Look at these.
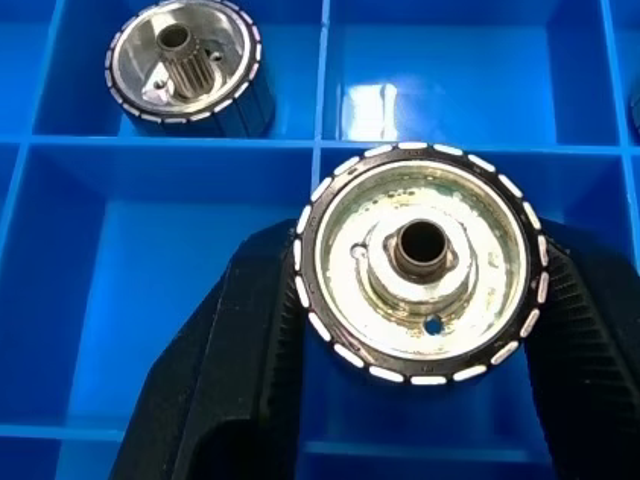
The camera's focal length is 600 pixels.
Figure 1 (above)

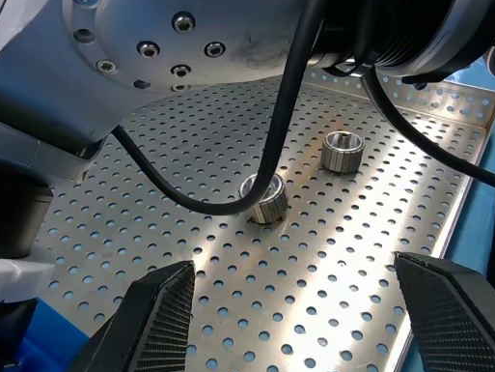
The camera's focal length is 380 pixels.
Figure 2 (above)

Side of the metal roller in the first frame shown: right.
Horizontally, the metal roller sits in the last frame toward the right.
